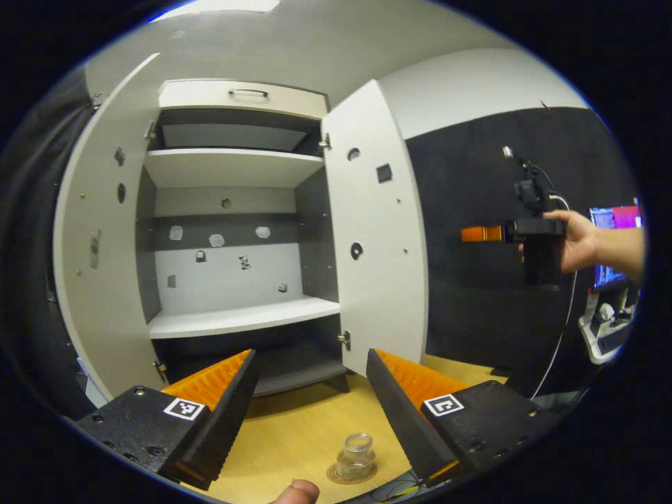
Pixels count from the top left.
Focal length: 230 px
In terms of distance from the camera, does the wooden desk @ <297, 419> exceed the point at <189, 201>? No.
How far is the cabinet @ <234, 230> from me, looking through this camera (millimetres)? Its depth is about 653 millimetres.
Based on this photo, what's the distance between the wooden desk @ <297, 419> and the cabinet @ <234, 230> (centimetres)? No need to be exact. Close to 66 centimetres.
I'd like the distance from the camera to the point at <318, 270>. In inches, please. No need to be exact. 26 inches, roughly.
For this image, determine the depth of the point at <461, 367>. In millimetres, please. About 603 millimetres from the camera.
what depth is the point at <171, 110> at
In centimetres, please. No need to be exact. About 33 centimetres.
